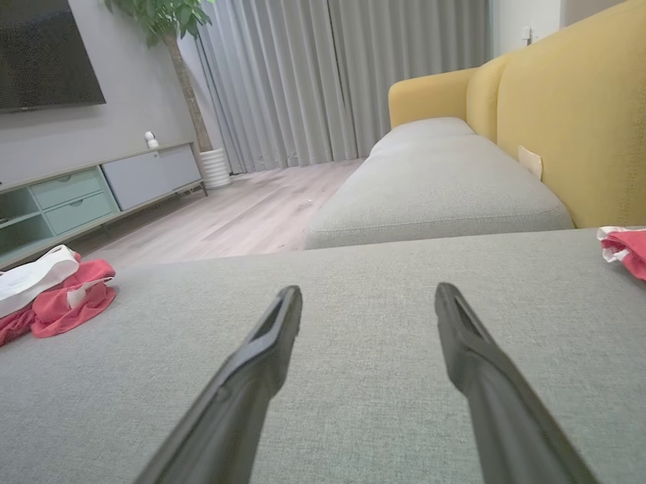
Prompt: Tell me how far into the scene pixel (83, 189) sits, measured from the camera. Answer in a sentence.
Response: Looking through the camera, pixel (83, 189) is about 2.2 m away.

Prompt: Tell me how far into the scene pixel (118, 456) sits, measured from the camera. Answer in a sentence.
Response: Looking through the camera, pixel (118, 456) is about 0.2 m away.

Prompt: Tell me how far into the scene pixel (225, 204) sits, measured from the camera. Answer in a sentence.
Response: Looking through the camera, pixel (225, 204) is about 2.9 m away.

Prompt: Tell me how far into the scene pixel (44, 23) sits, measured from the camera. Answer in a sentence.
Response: Looking through the camera, pixel (44, 23) is about 2.3 m away.

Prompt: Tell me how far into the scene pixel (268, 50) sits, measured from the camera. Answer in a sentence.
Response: Looking through the camera, pixel (268, 50) is about 3.7 m away.

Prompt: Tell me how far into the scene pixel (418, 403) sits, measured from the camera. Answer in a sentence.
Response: Looking through the camera, pixel (418, 403) is about 0.2 m away.

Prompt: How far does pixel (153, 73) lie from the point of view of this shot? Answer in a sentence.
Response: Along the camera's viewing axis, pixel (153, 73) is 3.3 m out.

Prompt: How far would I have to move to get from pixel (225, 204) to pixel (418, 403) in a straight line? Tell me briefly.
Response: Straight-line distance, pixel (225, 204) to pixel (418, 403): 2.8 m.

